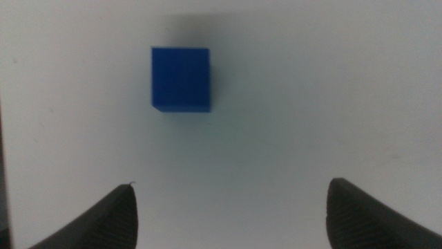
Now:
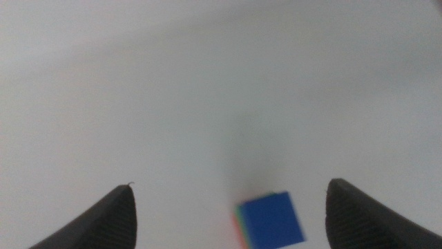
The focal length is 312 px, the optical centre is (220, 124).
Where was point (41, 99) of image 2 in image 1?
out of view
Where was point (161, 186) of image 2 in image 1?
[386, 50]
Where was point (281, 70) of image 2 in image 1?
out of view
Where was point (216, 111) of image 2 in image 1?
out of view
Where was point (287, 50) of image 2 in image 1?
out of view
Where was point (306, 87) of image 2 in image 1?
out of view
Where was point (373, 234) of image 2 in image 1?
on the gripper
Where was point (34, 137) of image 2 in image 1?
out of view
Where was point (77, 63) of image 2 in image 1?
out of view
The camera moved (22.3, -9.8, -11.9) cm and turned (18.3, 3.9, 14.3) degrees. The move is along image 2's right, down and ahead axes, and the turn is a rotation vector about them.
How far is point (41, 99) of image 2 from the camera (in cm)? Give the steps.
In image 1: out of view, so can't triangulate
Depth ≈ 51.0 cm
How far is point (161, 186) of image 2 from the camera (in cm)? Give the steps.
In image 1: (386, 50)
Lens distortion: small
With the camera's turn undone = (386, 50) rotated by (-18.3, -3.9, -14.3) degrees = (344, 117)
Disparity in x = 344 - 161 = 183 px
Pixels from centre = 344 - 220 = 124 px
Depth = (focal length · move right - pixels from centre · move ahead) / disparity = (312 · 22.3 - 124 · (-11.9)) / 183 = (6957.6 - (-1475.6)) / 183 = 8433.2 / 183 = 46.1 cm
